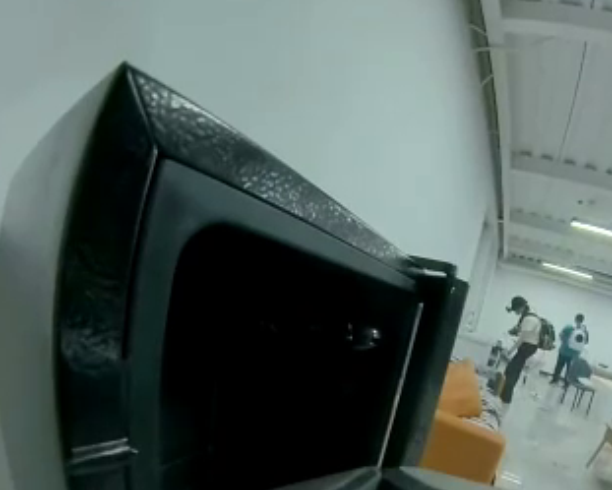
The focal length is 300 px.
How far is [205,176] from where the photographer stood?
105mm

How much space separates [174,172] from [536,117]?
9.790ft

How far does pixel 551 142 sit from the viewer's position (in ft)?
7.338

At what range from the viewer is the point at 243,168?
11.7 centimetres

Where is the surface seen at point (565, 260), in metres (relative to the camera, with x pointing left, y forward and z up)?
(-3.929, 3.523, -0.004)

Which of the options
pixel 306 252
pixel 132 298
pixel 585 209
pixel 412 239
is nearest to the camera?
pixel 132 298

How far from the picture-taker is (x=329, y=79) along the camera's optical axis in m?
0.741

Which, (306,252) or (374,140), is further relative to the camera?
(374,140)

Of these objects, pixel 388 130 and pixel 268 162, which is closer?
pixel 268 162

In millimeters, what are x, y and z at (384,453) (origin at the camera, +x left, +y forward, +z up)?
(-102, 341, -295)

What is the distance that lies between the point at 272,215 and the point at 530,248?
5045 mm

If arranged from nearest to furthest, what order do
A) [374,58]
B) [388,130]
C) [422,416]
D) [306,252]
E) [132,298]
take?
[132,298]
[306,252]
[422,416]
[374,58]
[388,130]

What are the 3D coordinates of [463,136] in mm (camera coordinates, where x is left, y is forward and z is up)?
(-960, 1763, 748)

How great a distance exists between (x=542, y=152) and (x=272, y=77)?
3044mm

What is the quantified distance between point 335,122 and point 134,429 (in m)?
0.810

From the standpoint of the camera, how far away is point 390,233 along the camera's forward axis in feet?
3.838

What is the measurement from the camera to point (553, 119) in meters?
1.980

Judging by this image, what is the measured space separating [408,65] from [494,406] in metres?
2.080

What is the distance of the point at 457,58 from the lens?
1.419 m

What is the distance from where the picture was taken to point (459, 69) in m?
1.485

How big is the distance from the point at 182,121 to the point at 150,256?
0.139 ft

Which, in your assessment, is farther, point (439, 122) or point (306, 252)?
point (439, 122)

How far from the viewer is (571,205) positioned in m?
2.926
